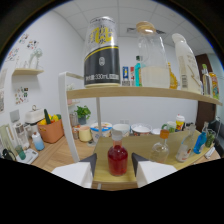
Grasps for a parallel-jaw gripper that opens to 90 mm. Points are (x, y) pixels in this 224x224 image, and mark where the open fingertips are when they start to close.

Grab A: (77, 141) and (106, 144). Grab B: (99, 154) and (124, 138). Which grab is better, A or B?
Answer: B

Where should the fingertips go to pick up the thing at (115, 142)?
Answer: [[99, 146], [135, 148]]

